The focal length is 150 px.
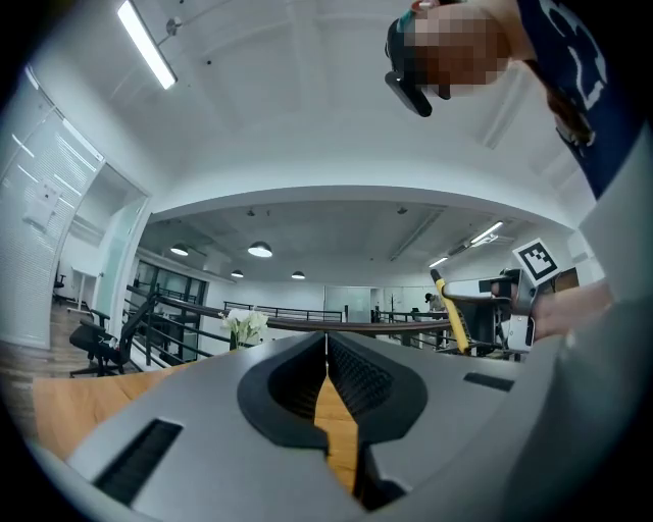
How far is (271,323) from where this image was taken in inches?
42.03

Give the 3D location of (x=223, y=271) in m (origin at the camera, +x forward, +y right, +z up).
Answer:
(6.464, -4.773, -0.563)

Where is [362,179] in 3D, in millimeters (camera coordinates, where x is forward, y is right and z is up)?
(1322, 344, 746)

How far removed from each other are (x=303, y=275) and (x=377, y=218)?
3640 millimetres

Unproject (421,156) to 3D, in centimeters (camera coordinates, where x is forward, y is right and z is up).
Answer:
(140.5, 110.4, 119.0)

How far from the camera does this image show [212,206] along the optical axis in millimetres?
1595

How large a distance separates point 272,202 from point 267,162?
517mm

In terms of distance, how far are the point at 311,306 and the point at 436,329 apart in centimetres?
650.3

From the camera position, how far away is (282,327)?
107.7 cm

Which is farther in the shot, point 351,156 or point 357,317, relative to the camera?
point 357,317

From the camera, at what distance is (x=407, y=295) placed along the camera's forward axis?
635.6 centimetres

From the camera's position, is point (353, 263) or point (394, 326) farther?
point (353, 263)

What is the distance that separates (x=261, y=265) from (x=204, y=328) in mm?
4776

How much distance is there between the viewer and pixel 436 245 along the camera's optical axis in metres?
5.359

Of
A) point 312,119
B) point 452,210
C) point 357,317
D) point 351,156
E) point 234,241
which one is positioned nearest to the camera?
point 351,156

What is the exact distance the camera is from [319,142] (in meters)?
1.595

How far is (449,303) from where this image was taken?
208 millimetres

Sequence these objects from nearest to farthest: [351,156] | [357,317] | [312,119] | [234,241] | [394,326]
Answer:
1. [394,326]
2. [351,156]
3. [312,119]
4. [234,241]
5. [357,317]

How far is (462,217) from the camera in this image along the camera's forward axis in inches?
144.81

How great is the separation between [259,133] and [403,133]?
81.51 inches

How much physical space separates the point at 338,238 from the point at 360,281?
251.2cm

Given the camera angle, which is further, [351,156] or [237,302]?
[237,302]

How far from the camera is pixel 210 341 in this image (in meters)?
5.803
